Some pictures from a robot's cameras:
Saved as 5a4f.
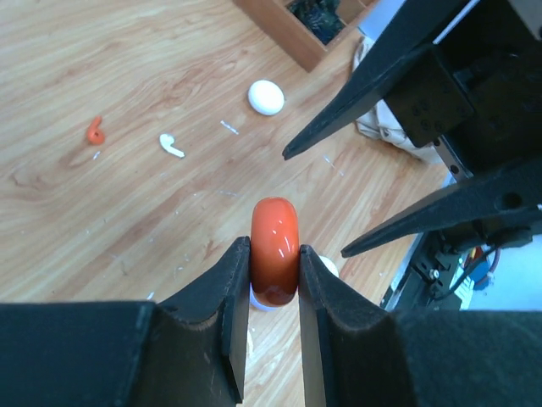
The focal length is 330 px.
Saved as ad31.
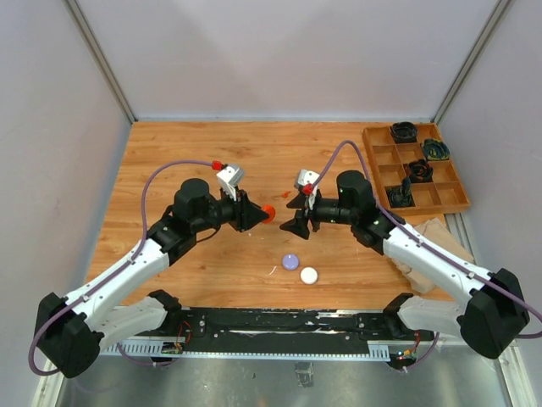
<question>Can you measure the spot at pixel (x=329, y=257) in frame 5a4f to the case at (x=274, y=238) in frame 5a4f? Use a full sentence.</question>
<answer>In the real scene, the spot at pixel (x=329, y=257) in frame 5a4f and the case at (x=274, y=238) in frame 5a4f are separated by 0.298 m, point to point.</answer>
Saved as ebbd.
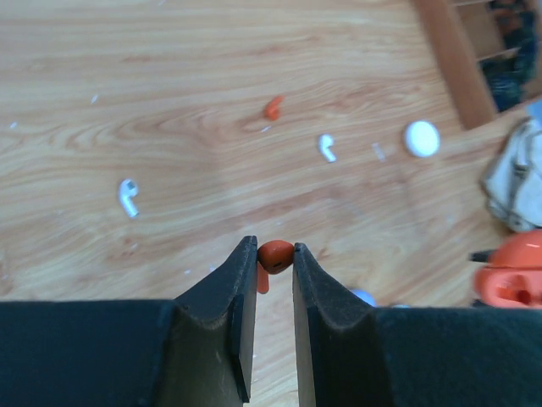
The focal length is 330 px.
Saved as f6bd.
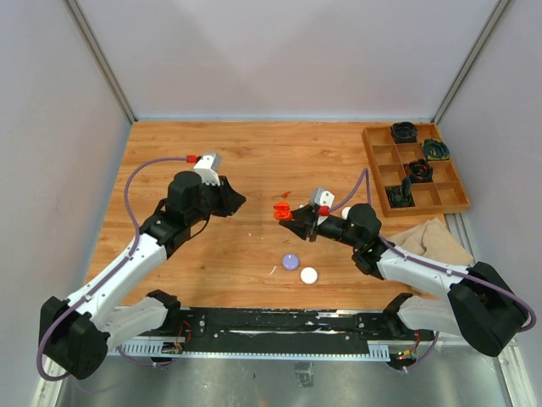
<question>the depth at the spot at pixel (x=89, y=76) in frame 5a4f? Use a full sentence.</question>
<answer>The camera is separated from the spot at pixel (x=89, y=76) in frame 5a4f by 0.358 m.</answer>
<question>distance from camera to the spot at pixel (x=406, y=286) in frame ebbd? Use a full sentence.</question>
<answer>The spot at pixel (x=406, y=286) in frame ebbd is at a depth of 0.407 m.</answer>
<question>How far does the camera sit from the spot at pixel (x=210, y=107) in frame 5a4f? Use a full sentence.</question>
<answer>Along the camera's viewing axis, the spot at pixel (x=210, y=107) in frame 5a4f is 0.414 m out.</answer>
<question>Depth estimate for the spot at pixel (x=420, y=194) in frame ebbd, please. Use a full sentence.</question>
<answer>The distance from the camera to the spot at pixel (x=420, y=194) in frame ebbd is 0.444 m.</answer>
